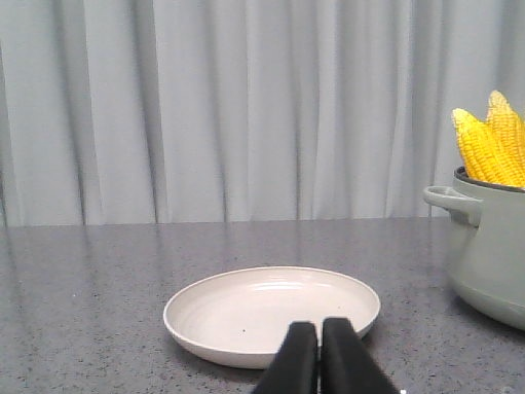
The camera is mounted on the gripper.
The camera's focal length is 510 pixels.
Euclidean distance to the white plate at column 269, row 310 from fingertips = 14.9 in
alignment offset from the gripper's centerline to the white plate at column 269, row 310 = 1.6 in left and 7.3 in down
